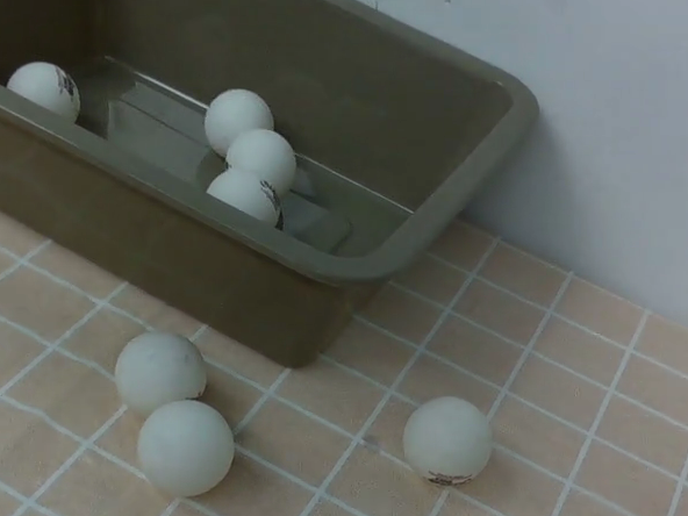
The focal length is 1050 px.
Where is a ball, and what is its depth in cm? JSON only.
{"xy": [186, 441], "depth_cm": 42.3}
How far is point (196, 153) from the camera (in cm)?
62.0
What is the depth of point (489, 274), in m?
0.603
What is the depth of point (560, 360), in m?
0.562
